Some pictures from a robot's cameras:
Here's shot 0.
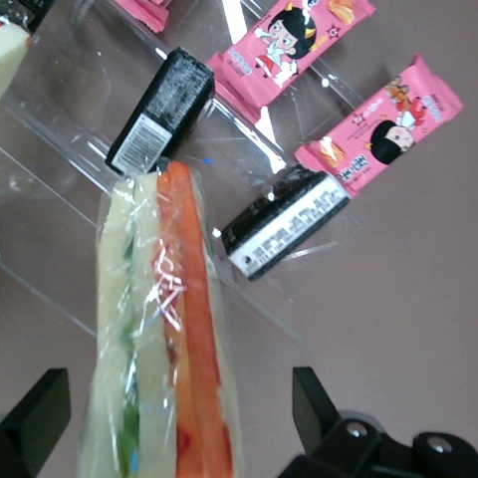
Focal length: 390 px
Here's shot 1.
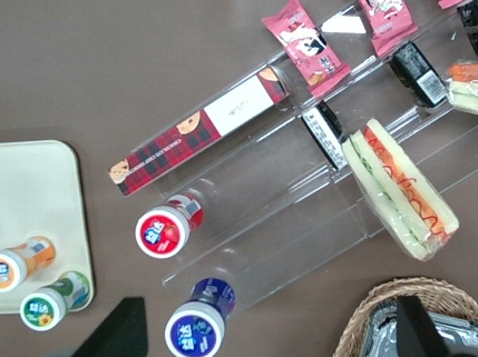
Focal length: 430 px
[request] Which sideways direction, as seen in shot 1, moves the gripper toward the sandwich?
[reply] right
